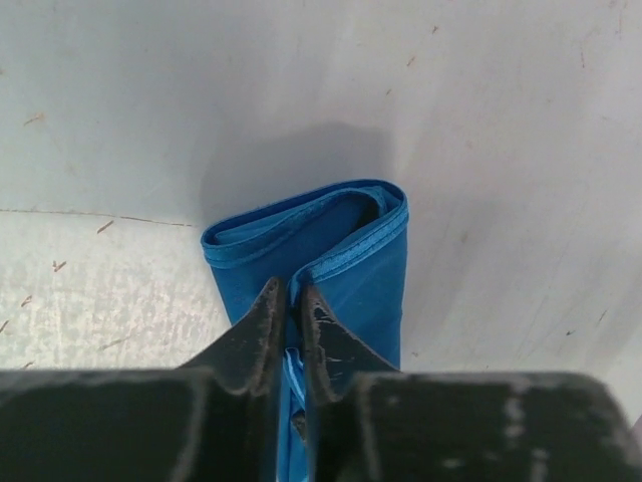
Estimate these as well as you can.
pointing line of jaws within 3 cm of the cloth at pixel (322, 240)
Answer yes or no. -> Yes.
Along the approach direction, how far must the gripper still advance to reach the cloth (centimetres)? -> 1.9 cm.
